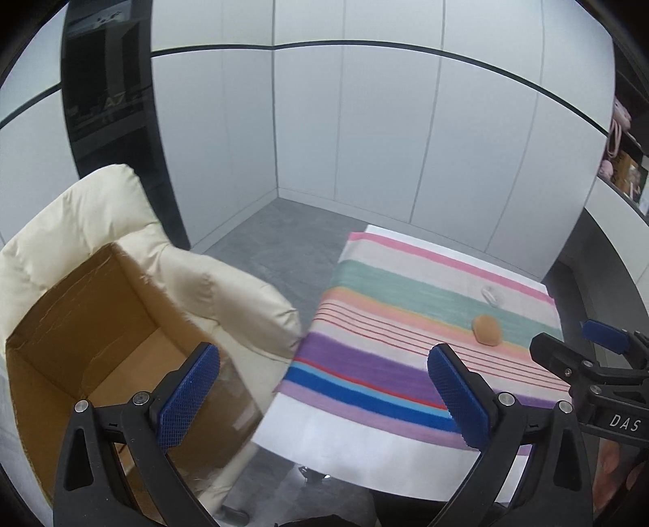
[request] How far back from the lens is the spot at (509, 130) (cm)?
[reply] Somewhere near 73.8 centimetres.
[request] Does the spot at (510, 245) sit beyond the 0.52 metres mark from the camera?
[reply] yep
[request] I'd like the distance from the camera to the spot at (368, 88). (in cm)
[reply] Its depth is about 94.9 centimetres.
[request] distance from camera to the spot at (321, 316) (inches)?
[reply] About 16.5 inches.
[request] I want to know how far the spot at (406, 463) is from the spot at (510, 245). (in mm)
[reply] ~1295 millimetres
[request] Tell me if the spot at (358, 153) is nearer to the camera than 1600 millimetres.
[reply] yep
